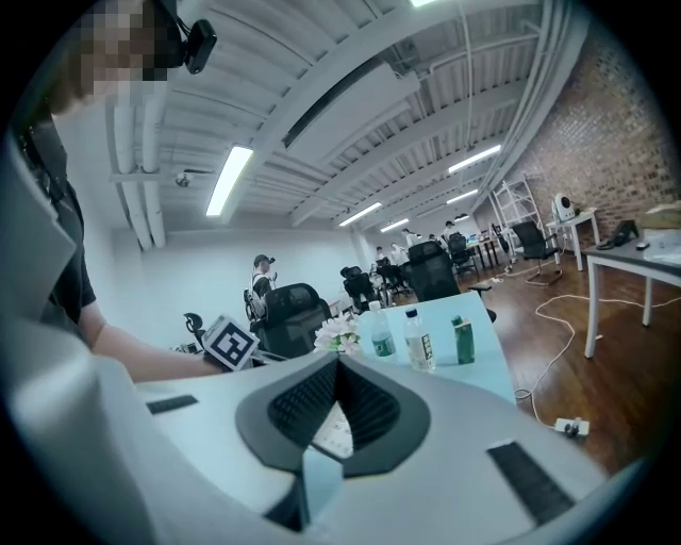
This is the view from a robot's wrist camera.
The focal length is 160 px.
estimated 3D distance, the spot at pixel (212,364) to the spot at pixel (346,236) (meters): 4.67
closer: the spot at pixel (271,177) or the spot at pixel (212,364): spot at pixel (212,364)
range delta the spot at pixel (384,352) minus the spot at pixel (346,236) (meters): -4.26
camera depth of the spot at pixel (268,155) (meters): 1.55
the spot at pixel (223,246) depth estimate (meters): 2.52
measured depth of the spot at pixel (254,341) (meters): 0.24
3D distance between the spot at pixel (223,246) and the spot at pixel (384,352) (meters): 3.14
